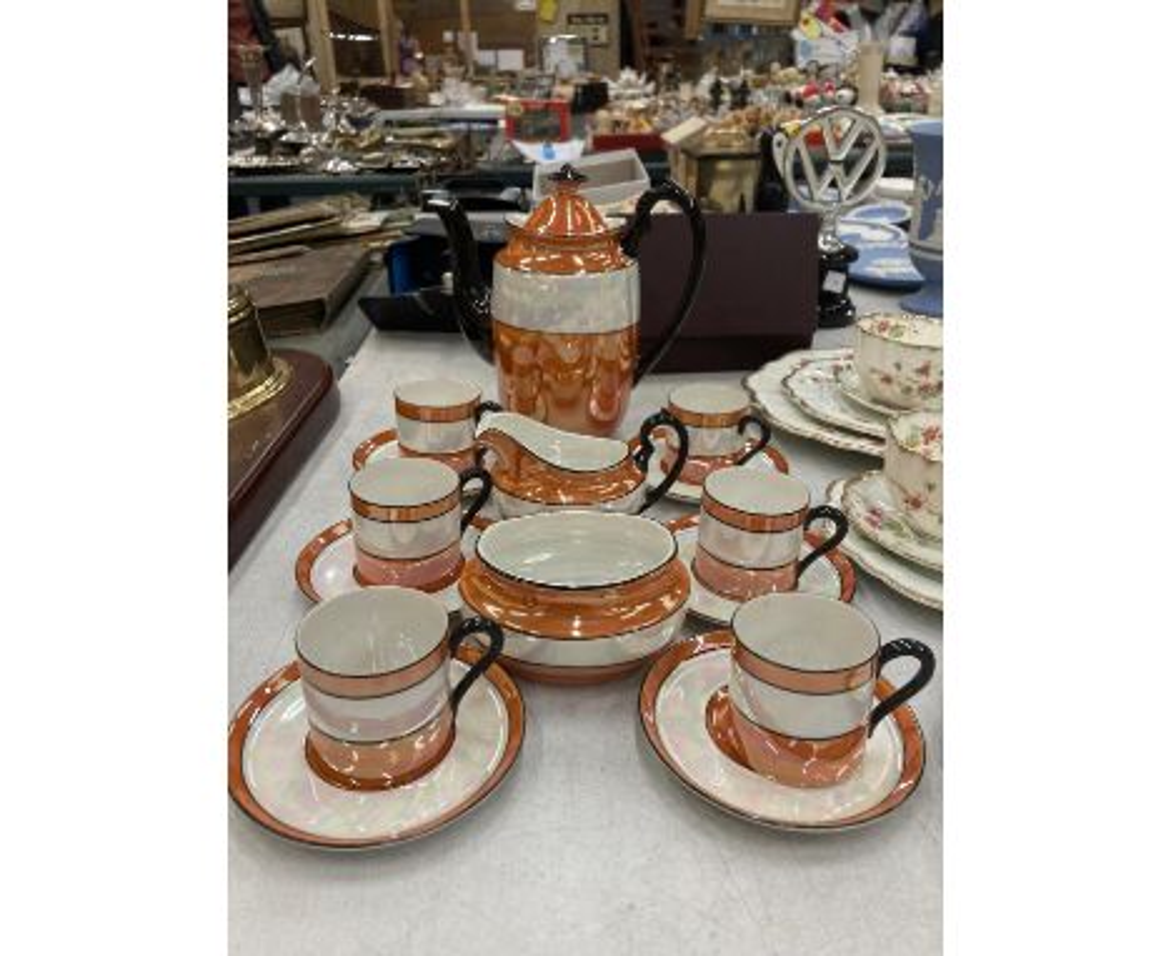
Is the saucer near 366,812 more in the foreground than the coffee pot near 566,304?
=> yep
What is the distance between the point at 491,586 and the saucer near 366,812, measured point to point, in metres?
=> Estimated: 0.131 metres.
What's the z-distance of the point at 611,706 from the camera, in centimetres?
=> Estimated at 69.4 centimetres.
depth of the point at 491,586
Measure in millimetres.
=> About 696 millimetres from the camera.
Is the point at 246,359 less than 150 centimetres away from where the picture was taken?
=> yep
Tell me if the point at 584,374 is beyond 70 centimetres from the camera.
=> yep
